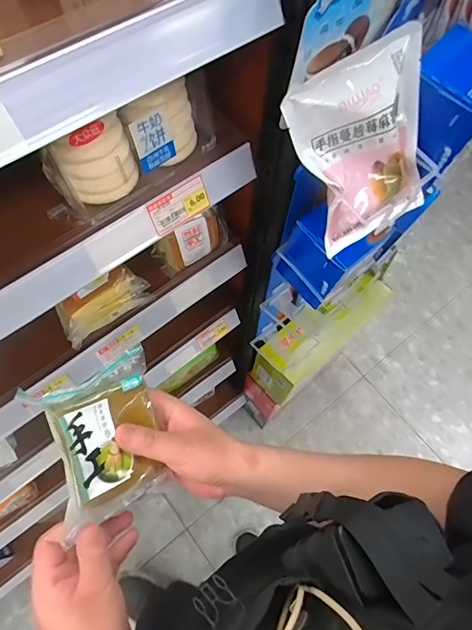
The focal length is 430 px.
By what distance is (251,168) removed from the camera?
0.492 metres

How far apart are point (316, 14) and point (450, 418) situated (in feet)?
5.255

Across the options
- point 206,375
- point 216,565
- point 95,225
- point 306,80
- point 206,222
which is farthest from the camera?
point 216,565

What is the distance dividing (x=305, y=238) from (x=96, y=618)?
0.416 m

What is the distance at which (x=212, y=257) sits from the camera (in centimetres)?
63.3

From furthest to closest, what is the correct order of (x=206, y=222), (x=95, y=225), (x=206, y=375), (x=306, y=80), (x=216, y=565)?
(x=216, y=565), (x=206, y=375), (x=206, y=222), (x=95, y=225), (x=306, y=80)

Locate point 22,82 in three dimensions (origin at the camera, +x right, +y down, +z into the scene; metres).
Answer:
(-0.129, -0.141, 0.262)

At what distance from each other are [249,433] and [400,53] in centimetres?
134.3

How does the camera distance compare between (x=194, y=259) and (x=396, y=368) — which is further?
(x=396, y=368)

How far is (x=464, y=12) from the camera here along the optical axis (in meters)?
0.415

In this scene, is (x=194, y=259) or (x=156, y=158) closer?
(x=156, y=158)

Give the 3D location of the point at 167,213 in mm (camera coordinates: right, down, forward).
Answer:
(-72, -106, 451)

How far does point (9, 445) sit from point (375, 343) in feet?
4.454

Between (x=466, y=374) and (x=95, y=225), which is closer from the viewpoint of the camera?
(x=95, y=225)

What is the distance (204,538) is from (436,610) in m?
1.299

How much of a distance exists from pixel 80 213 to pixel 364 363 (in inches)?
56.45

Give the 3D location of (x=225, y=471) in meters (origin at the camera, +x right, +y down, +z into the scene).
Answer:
(-0.010, 0.151, 0.415)

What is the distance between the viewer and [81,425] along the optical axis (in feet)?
1.226

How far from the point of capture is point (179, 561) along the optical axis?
1.406 meters

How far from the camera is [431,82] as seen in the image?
38.1 centimetres

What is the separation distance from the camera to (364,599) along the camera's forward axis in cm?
26.8

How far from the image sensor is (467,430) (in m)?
1.581

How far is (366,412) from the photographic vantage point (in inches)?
63.16
